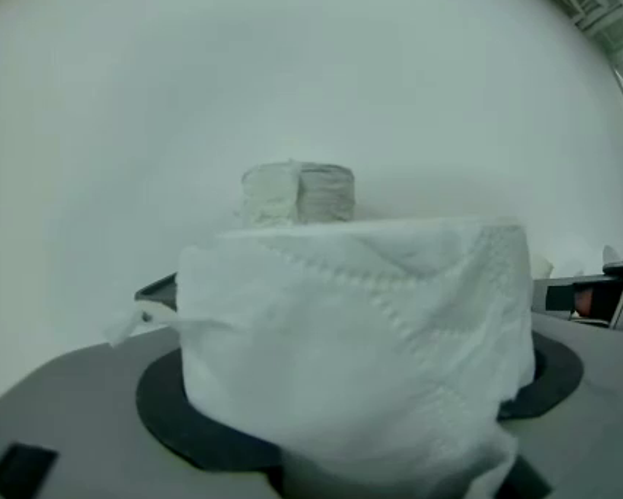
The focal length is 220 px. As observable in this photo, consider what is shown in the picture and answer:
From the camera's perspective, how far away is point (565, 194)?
0.29 meters

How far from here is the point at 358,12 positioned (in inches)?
9.43

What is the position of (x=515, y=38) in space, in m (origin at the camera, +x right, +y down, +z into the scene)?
(0.551, -0.593, 0.264)

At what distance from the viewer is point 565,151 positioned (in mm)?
285

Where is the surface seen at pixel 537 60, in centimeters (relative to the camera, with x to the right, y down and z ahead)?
(64.8, -54.9, 27.2)

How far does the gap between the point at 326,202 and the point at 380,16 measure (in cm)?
38.5

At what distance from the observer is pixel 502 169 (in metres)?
0.27

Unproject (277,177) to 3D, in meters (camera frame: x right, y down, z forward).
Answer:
(-0.026, -0.053, 0.162)

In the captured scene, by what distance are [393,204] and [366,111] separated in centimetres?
13.5

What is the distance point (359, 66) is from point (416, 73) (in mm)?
100

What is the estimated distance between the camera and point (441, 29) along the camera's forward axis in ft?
0.82

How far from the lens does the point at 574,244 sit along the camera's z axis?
29.6cm

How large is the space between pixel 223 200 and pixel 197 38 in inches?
10.00

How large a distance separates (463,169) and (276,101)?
0.946 ft

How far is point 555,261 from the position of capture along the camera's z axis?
288 mm

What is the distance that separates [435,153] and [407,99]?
9.4 centimetres

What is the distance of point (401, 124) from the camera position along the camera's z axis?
255 mm

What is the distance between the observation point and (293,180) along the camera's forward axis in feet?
0.51
